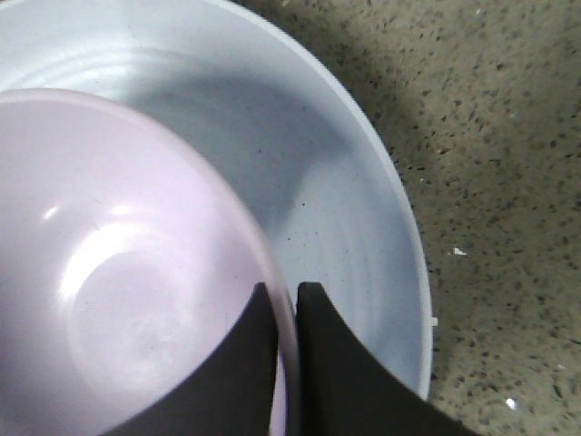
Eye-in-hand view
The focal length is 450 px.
> Depth reading at the spot at pixel <486, 216>?
[a] 17 cm
[b] 34 cm
[c] 69 cm
a
> Please compute the straight-line distance between the spot at pixel <424, 387> and the spot at pixel <97, 262>.
[a] 6 cm
[b] 12 cm
b
> What's the camera's distance to the spot at pixel <97, 262>?
[a] 16 cm
[b] 23 cm
[c] 11 cm
a
